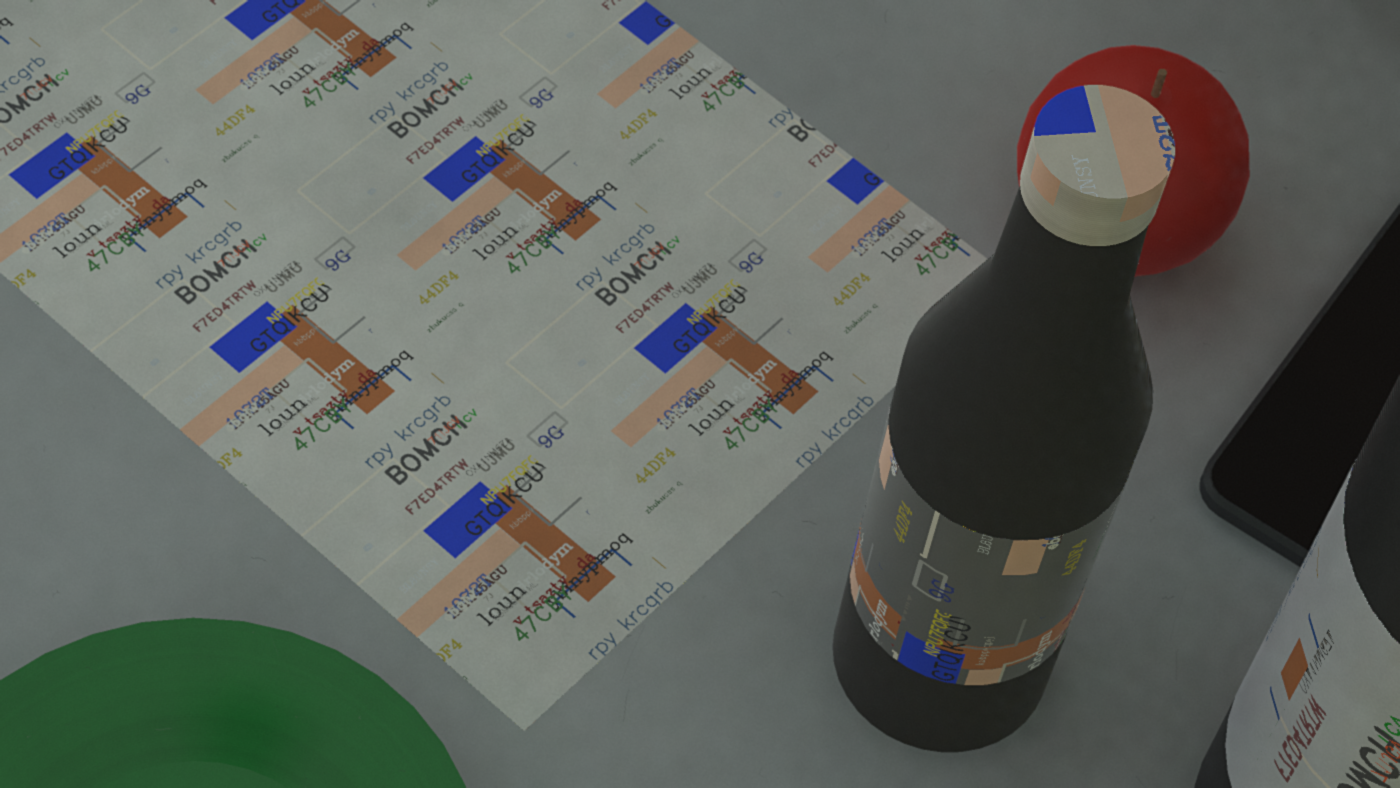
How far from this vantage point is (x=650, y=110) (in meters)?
0.911

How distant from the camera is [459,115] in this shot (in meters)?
0.904

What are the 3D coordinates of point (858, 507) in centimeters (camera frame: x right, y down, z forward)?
(4.5, 3.2, 84.1)

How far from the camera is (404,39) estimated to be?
91.8 cm

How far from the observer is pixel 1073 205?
2.035 ft

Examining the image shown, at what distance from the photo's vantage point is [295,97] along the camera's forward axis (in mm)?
903

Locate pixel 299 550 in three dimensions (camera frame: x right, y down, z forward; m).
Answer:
(-0.110, 0.043, 0.818)

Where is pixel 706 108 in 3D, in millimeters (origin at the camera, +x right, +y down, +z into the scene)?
(2, -88, 913)

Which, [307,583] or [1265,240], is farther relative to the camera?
[1265,240]

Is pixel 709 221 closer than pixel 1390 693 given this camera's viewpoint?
No

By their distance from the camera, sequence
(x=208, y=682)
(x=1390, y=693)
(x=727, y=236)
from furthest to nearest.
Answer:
1. (x=727, y=236)
2. (x=208, y=682)
3. (x=1390, y=693)

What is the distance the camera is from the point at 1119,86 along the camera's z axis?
0.852m

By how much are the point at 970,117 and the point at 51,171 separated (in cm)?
28.0

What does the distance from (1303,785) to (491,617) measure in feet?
0.743

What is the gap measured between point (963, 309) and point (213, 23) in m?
0.332

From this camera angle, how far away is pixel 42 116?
0.891 metres

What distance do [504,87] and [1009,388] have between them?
289 mm

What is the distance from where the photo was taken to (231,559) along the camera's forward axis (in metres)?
0.815

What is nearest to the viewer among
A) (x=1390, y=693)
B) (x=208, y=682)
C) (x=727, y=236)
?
(x=1390, y=693)

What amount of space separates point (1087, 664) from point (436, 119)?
259 millimetres

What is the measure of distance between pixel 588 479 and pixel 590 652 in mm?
55

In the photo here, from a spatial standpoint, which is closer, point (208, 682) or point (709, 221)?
point (208, 682)

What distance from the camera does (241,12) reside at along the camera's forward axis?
91.9 cm
